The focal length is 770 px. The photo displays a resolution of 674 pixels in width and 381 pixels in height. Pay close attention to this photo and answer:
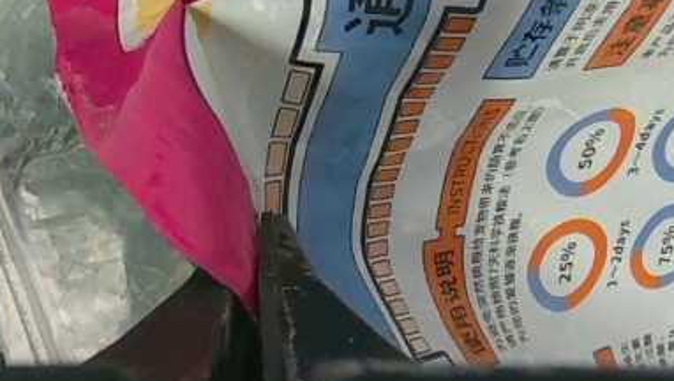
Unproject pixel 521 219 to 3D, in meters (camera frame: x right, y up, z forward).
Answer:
(0.041, -0.006, 0.180)

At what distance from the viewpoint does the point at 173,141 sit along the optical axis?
11.3 cm

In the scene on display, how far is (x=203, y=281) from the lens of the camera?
10.6 centimetres

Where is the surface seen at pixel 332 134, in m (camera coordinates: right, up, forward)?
(-0.001, 0.011, 0.149)

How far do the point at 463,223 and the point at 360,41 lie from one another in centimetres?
5.3

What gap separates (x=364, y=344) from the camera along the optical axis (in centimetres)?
8.6

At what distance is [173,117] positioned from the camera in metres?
0.114

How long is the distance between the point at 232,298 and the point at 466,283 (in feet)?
0.292

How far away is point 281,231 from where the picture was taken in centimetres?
13.0

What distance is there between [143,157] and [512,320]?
4.30 inches

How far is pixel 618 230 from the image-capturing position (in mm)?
197

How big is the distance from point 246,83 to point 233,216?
2.9cm

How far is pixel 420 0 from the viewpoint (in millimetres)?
144

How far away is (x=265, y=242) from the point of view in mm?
124

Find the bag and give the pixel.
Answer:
(600, 18)
